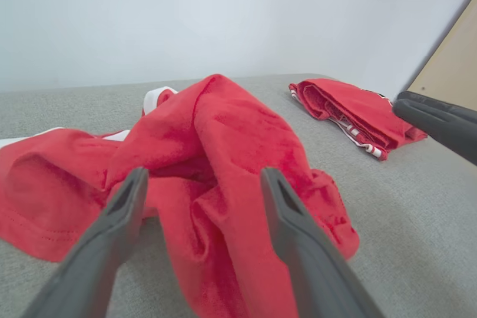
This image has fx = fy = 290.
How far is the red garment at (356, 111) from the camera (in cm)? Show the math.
Physical span ~ 14.2 cm
Endpoints: (309, 80), (406, 144)
Apparent span = sqrt((406 - 309)**2 + (144 - 80)**2) = 116 px
Depth = focal length * physical span / apparent span = 290 * 14.2 / 116 = 35.5 cm
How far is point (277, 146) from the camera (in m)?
0.179
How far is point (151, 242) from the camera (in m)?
0.193
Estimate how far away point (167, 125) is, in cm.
17.4
